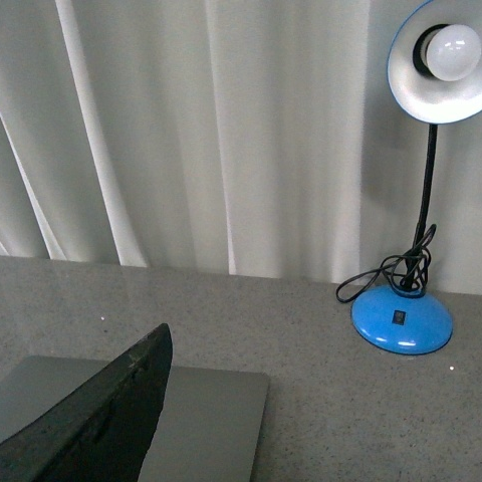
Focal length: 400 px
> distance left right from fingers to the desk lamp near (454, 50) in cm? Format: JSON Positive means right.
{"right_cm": 13.2}
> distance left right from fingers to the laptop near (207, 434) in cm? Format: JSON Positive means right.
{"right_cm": -9.7}
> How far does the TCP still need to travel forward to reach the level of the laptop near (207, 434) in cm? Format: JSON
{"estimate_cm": 17.3}
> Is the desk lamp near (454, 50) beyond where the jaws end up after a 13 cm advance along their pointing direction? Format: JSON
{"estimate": true}
